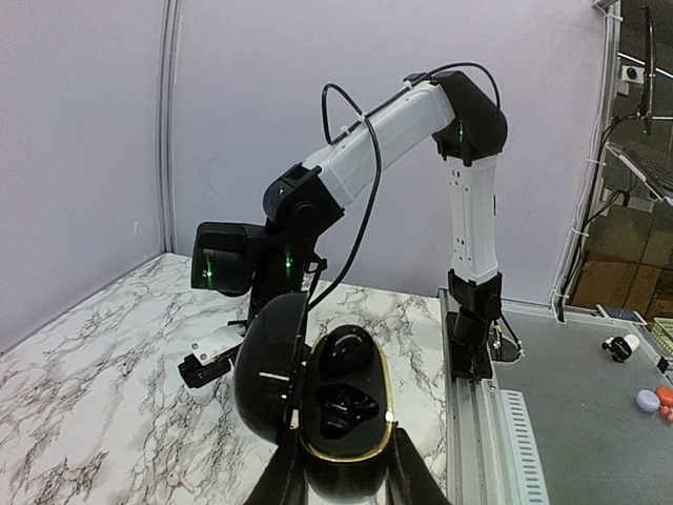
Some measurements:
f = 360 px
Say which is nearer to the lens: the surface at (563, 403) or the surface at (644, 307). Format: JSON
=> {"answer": "surface at (563, 403)"}
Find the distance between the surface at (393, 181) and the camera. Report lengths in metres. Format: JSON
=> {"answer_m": 0.737}
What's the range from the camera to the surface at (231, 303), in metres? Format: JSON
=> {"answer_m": 0.665}
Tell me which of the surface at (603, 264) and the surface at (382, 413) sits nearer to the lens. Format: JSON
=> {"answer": "surface at (382, 413)"}
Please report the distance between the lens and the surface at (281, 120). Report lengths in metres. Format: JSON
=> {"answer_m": 0.745}
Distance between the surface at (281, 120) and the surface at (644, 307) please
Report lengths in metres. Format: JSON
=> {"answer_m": 3.085}
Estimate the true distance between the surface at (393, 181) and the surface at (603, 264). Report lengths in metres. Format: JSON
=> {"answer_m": 2.361}
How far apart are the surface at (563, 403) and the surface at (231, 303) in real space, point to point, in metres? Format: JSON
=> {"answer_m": 0.615}
